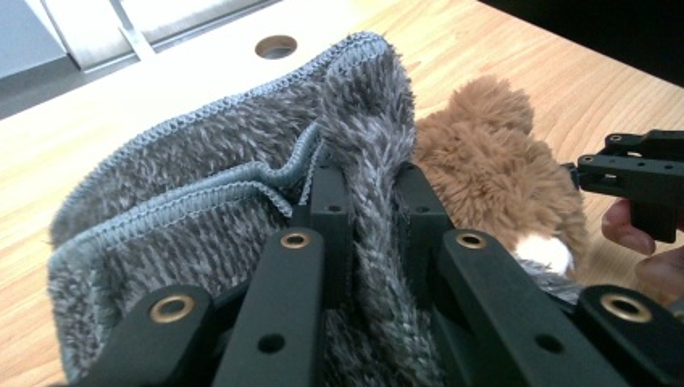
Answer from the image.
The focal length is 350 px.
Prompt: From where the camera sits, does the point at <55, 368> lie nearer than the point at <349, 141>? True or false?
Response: false

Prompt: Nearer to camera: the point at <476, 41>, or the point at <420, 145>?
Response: the point at <420, 145>

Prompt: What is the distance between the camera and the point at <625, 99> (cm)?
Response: 33.2 cm

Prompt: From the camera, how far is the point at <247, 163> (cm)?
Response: 12.1 cm

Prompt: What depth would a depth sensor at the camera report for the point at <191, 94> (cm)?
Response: 36.2 cm

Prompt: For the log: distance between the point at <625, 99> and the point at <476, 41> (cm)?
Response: 15.8 cm

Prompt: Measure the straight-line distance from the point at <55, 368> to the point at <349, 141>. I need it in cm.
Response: 24.4 cm

